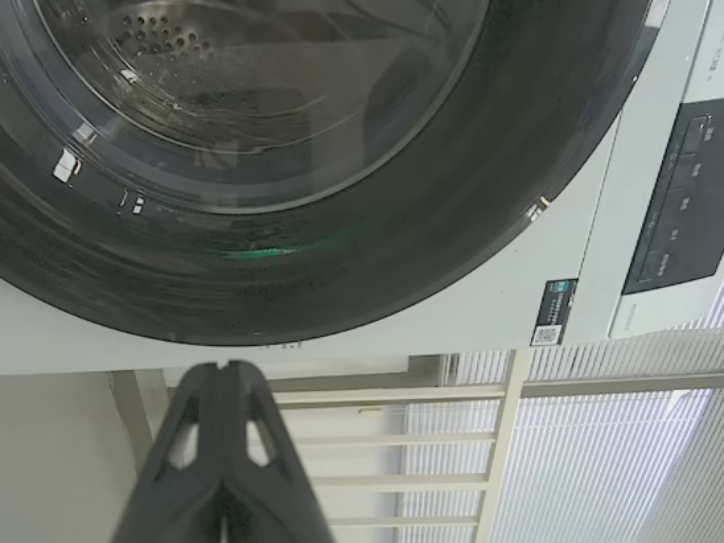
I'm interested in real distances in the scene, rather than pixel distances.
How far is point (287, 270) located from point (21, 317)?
0.702 ft

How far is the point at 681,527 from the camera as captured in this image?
2186 mm

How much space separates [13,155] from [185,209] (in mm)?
128

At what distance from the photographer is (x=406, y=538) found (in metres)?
2.109

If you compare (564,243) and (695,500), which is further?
(695,500)

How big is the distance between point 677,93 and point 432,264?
17.9 centimetres

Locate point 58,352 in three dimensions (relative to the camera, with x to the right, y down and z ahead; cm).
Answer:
(-24.3, 6.5, 48.2)

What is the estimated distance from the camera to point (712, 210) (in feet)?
1.577

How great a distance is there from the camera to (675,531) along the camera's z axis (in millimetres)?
2193

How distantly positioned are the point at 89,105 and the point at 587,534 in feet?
7.238

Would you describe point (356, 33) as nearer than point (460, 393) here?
Yes

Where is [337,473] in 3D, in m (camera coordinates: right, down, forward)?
(-0.072, 0.624, 1.959)

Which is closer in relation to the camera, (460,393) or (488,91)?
(488,91)

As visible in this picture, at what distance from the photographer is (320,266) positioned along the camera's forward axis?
0.484 meters

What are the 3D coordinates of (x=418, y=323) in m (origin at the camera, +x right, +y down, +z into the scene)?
(0.042, 0.040, 0.509)

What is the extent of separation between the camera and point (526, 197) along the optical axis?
431mm

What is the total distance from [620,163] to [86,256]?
0.371m

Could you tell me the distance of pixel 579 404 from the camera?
6.193 ft

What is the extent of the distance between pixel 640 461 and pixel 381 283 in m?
1.830

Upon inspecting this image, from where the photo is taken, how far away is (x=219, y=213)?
1.582 ft

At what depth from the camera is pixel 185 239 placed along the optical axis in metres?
0.478
